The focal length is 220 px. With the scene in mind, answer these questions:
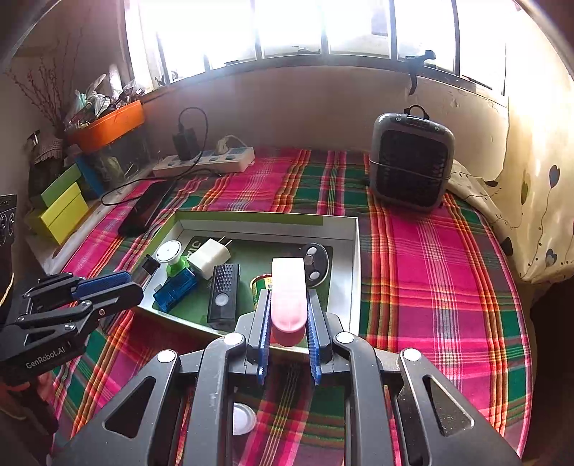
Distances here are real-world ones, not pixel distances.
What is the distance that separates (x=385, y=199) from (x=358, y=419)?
302mm

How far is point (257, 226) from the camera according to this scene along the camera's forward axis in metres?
0.264

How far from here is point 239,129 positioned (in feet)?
1.545

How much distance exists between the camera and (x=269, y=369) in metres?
0.163

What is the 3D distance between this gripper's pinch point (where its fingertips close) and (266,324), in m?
0.039

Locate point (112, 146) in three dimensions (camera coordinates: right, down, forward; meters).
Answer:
(-0.466, -0.253, 0.416)

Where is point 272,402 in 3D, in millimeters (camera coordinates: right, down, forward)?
(-10, 129, 142)

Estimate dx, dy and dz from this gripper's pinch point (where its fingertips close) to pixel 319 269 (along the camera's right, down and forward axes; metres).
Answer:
(0.030, -0.009, 0.074)

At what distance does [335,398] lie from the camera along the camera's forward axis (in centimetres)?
13.9

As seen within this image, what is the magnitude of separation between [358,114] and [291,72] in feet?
0.536

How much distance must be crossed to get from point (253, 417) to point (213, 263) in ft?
0.524

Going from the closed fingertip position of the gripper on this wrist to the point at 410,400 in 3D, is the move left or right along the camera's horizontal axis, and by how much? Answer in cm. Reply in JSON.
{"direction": "right", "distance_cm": 3.8}

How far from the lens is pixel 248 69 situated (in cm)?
36.9

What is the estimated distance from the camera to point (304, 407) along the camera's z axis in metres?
0.136

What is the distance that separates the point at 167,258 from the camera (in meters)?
0.218

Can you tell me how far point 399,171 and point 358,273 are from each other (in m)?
0.166

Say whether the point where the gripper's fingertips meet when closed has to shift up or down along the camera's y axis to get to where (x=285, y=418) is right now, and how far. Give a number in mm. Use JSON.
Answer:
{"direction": "down", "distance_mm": 102}

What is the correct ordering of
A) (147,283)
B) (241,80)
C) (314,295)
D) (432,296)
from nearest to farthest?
1. (314,295)
2. (432,296)
3. (147,283)
4. (241,80)

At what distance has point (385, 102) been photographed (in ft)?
1.126

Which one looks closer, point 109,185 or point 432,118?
point 432,118

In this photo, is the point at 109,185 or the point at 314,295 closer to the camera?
the point at 314,295

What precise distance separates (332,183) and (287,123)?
0.194 meters

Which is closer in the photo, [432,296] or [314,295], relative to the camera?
[314,295]

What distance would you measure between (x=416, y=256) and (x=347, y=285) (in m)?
0.099

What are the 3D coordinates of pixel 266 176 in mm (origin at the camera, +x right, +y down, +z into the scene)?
(-35, -116, 391)

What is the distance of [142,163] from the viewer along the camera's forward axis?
551 mm

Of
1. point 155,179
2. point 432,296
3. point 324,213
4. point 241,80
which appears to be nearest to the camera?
point 432,296
